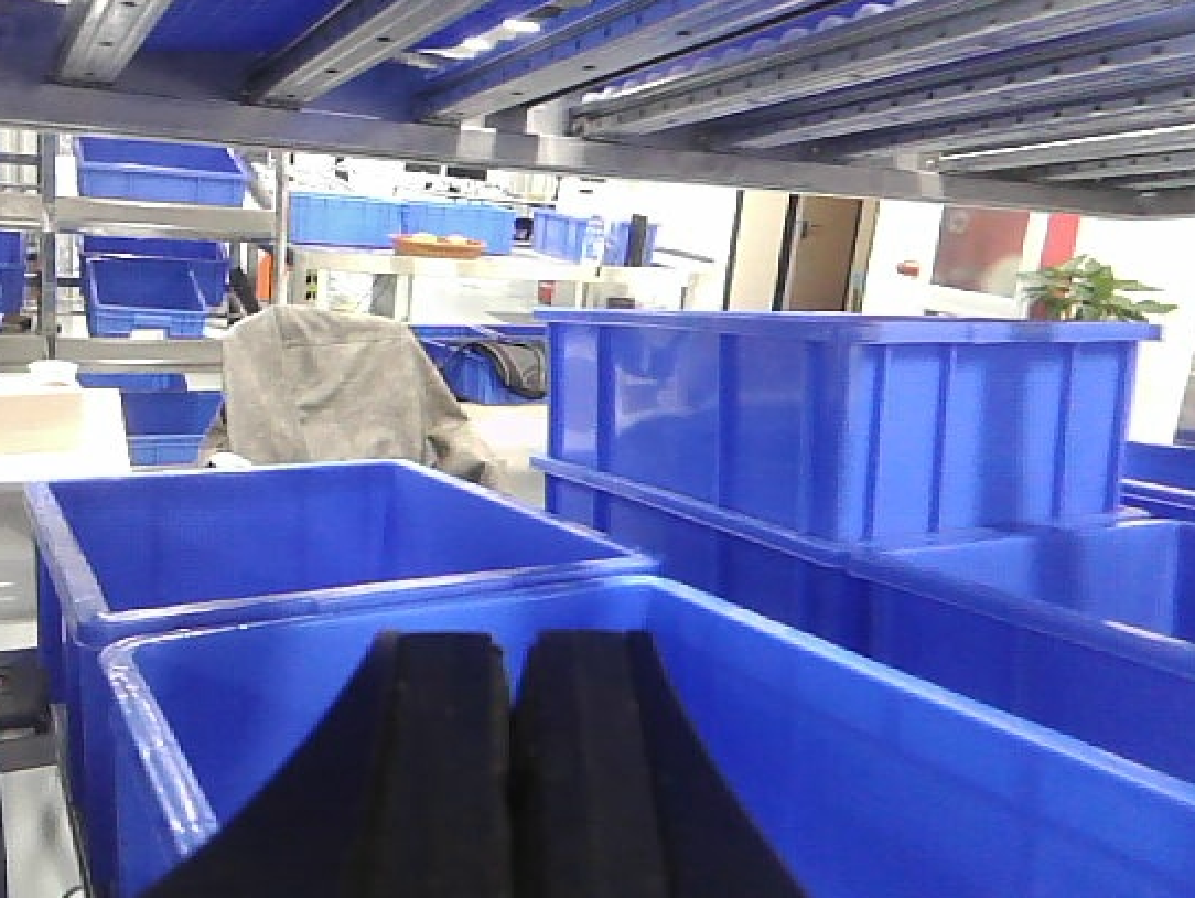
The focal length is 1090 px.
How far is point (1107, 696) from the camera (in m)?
0.576
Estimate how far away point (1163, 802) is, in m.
0.371
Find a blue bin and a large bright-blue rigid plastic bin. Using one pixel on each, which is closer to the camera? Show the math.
Blue bin: at (827, 426), depth: about 76.0 cm
Large bright-blue rigid plastic bin: at (964, 837), depth: about 44.0 cm
Compare the depths: 44.0 < 76.0
Closer: large bright-blue rigid plastic bin
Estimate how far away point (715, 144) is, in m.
1.077
